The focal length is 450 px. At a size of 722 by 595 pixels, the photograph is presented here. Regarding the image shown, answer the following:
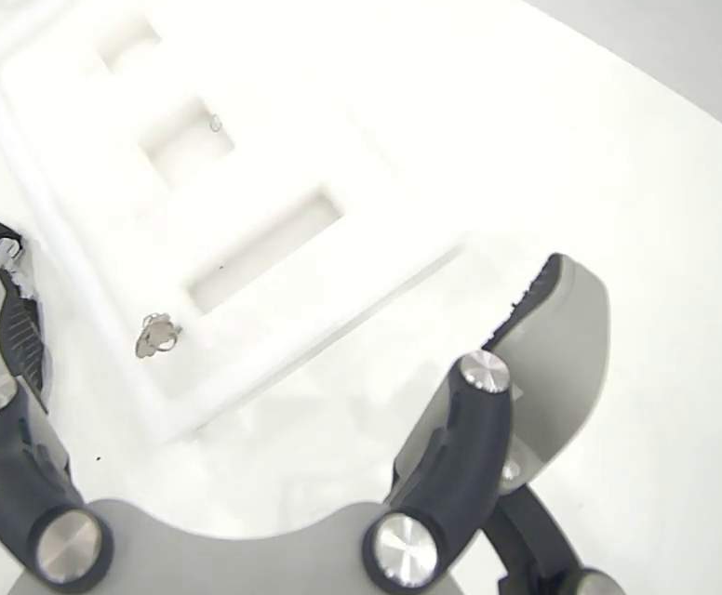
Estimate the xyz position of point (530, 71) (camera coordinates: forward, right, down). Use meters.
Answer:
(0.293, 0.108, -0.144)

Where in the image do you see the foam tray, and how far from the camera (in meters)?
[67,39], 0.253 meters

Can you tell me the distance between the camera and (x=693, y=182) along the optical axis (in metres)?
0.289

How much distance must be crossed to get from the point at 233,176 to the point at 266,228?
1.52 inches

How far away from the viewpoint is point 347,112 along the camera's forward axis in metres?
0.258

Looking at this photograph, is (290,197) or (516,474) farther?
(290,197)

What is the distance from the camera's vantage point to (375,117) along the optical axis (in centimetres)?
27.4

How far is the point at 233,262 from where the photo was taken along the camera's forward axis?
25.0cm

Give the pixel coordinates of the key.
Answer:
(154,337)

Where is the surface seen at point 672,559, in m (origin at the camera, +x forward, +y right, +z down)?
(0.263, 0.157, 0.133)

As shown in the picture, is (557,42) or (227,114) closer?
(227,114)

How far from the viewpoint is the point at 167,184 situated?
257 millimetres

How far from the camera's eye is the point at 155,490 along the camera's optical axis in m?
0.256

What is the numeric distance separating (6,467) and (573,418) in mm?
104

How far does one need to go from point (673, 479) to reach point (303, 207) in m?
0.242

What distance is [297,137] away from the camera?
0.840 feet

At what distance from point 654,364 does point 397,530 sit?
0.840ft

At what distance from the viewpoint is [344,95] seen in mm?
259

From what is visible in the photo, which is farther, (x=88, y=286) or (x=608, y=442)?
(x=608, y=442)
